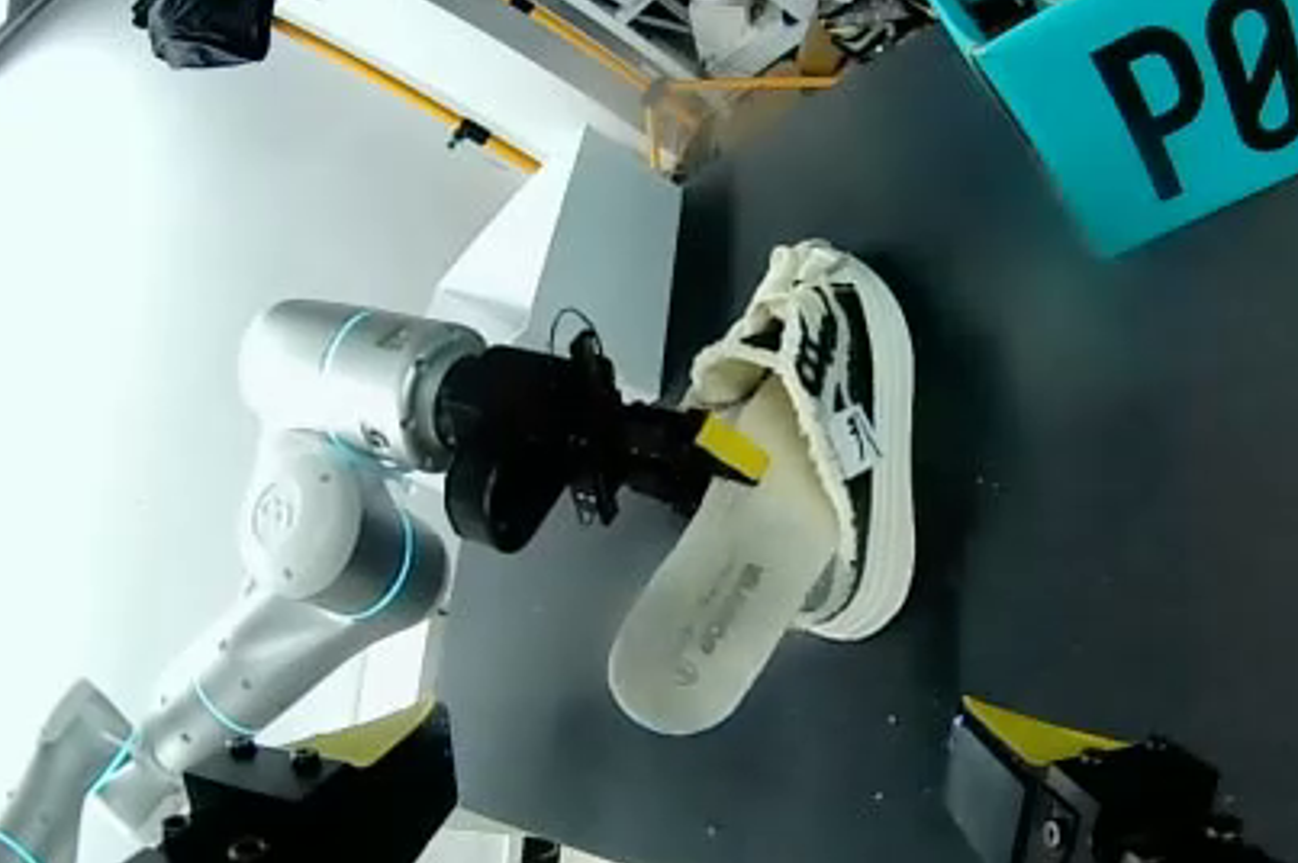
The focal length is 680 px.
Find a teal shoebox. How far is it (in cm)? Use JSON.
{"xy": [1141, 62], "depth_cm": 20.4}
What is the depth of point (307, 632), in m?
0.371
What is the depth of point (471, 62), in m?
1.924
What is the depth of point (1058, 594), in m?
0.285
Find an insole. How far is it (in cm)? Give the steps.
Pixel: (726, 594)
Opposite edges: (684, 539), (803, 604)
Size in the image = √((803 - 684)² + (604 - 539)²) = 136 px
True size ≈ 6.5 cm
Distance from the camera = focal length × true size / size in the image = 680 × 6.5 / 136 = 32.5 cm
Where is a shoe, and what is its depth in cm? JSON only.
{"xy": [819, 330], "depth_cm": 37.5}
